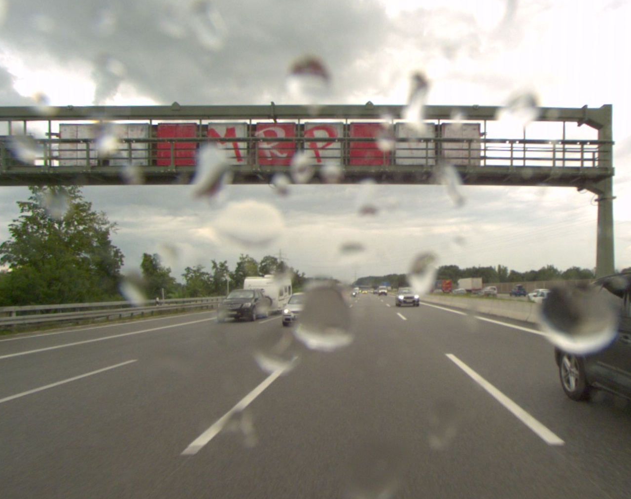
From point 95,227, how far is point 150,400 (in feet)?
182

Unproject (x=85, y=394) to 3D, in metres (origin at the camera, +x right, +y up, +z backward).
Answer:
(-3.84, -2.50, -7.98)

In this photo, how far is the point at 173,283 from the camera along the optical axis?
68.5 metres

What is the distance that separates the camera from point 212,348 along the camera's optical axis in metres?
13.7

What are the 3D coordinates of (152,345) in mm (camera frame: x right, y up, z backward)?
(-5128, -3165, -15052)

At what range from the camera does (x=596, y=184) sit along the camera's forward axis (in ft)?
51.9

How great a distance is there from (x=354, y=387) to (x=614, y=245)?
1369cm

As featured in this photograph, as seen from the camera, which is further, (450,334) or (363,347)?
(450,334)

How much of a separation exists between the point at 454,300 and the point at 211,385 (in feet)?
97.1

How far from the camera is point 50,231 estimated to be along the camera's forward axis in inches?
1760

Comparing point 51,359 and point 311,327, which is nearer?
point 51,359

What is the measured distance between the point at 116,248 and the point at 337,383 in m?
52.9

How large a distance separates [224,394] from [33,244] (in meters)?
43.1

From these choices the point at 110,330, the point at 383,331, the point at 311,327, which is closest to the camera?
the point at 383,331

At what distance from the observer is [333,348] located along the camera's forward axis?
12.4m

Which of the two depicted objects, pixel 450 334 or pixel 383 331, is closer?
pixel 450 334

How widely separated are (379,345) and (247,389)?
224 inches

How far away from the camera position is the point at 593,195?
53.1 feet

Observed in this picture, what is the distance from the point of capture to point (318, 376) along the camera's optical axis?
841 cm

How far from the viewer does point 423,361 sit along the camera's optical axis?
9.55m

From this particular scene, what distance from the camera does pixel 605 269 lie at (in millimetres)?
15622

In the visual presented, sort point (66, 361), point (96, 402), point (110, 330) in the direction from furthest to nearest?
point (110, 330), point (66, 361), point (96, 402)

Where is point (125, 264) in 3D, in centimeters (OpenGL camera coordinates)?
(-2127, -205, -5491)
